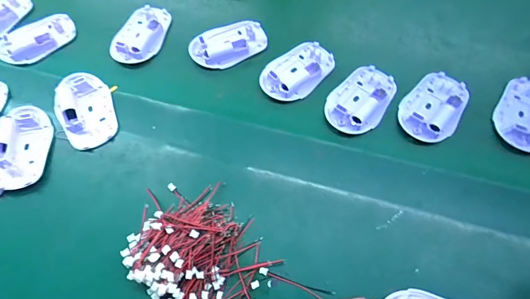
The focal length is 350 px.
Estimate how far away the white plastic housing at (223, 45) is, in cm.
44.6
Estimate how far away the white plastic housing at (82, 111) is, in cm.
40.7
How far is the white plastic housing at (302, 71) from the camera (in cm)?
42.5
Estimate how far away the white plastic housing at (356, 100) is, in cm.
40.7
